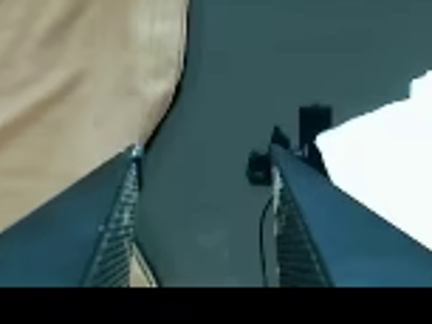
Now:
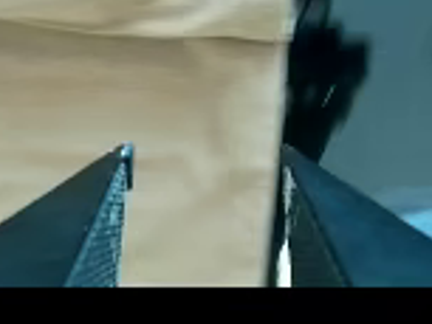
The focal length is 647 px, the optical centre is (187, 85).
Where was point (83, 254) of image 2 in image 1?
on the gripper
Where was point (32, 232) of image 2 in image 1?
on the gripper
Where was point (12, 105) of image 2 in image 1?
[8, 85]
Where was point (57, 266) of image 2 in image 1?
on the gripper
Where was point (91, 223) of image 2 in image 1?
on the gripper
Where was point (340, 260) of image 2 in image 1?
on the gripper
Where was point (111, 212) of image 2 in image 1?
on the gripper
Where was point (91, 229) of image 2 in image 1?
on the gripper
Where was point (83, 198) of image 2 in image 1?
on the gripper
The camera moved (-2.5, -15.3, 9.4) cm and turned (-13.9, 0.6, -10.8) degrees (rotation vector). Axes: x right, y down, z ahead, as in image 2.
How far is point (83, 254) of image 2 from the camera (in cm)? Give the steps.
Same point in image 1: it moves with the camera, so can't triangulate
Depth by eye ≈ 12.1 cm
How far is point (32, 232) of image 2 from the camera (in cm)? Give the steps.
Same point in image 1: it moves with the camera, so can't triangulate
Depth by eye ≈ 11.5 cm
